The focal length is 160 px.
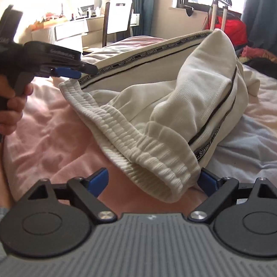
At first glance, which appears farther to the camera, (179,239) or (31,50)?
(31,50)

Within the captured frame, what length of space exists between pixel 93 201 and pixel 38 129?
0.262 m

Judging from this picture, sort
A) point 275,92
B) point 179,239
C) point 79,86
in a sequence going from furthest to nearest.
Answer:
point 275,92 > point 79,86 > point 179,239

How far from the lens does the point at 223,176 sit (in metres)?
0.207

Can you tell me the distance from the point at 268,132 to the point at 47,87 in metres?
0.533

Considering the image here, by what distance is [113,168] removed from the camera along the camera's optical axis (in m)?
0.215

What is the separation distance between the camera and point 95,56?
504mm

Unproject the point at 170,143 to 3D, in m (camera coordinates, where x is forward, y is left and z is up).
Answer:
(0.139, -0.028, -0.004)

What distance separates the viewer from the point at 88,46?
1545 millimetres

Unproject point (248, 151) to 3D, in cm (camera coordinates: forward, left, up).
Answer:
(22.5, -18.8, -2.5)

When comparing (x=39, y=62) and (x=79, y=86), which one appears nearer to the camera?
(x=39, y=62)

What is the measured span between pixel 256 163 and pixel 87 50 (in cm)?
170.7

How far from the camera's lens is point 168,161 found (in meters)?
0.135

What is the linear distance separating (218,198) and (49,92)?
39.7cm

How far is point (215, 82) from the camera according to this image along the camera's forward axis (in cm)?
19.3

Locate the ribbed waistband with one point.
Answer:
[150,158]

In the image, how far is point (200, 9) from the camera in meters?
1.197

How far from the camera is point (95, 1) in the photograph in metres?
1.262
